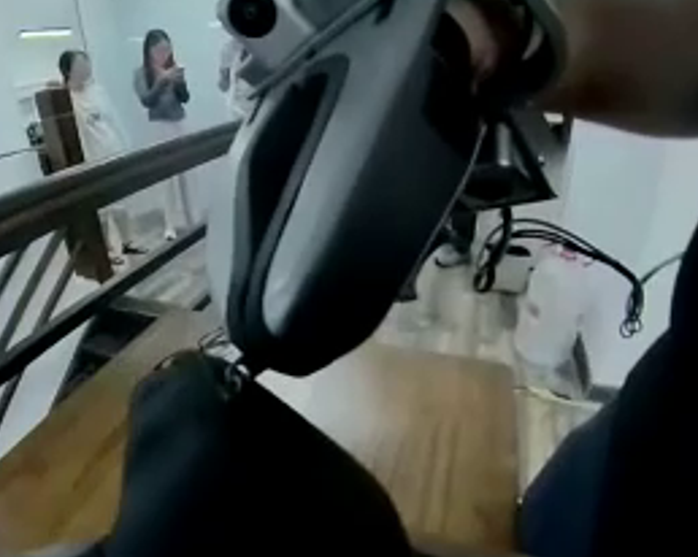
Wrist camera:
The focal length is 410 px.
Would you say pixel column 166, row 152 is behind pixel column 407, row 20, depth-wise, from the camera's view?
(A) No
(B) Yes
B
Along the camera's optical axis, how much farther is pixel column 6, row 401 than pixel column 336, row 382?
(A) 491.1 cm
(B) 167.7 cm
(C) 287.0 cm
(D) 98.0 cm
D
distance from camera to pixel column 98, row 247?
(A) 371.2 cm
(B) 217.1 cm
(C) 634.6 cm
(D) 127.0 cm
B
Say the depth of pixel column 158, row 106.
(A) 79.1 cm
(B) 152.9 cm
(C) 295.5 cm
C
What's the z-distance of pixel column 428, row 517 from the camera?
(A) 37.3 cm
(B) 19.1 cm
(C) 72.6 cm
A
